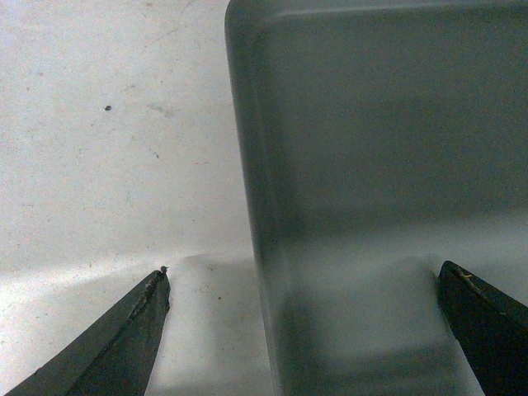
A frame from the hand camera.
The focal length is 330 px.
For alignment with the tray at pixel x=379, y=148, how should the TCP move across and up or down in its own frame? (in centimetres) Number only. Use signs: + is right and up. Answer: +3.3, +2.5
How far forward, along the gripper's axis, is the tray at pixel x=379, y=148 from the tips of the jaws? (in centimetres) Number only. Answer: 4.3
